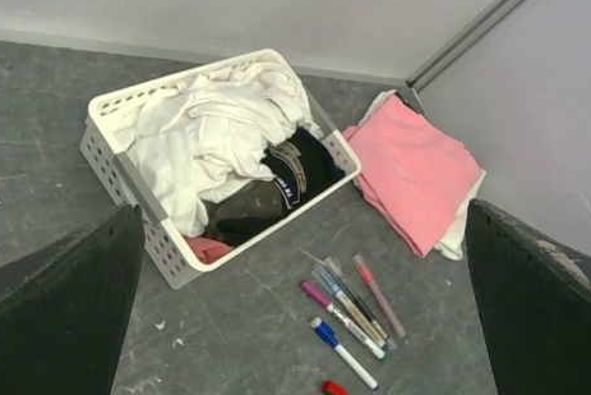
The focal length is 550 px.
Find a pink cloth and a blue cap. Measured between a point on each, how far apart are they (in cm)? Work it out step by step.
Pink cloth: pixel (419, 168), depth ~ 87.5 cm
Blue cap: pixel (322, 327), depth ~ 64.6 cm
Offset across the image ~ 23.7 cm
Depth offset = 87.5 - 64.6 = 22.9 cm
Distance = sqrt(offset across the image**2 + depth offset**2) = sqrt(23.7**2 + 22.9**2) = 33.0 cm
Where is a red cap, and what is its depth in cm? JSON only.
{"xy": [333, 389], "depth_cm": 61.1}
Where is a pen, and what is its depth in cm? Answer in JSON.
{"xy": [310, 286], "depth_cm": 67.2}
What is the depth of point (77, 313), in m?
0.104
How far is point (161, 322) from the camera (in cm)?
55.3
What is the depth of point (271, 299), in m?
0.639
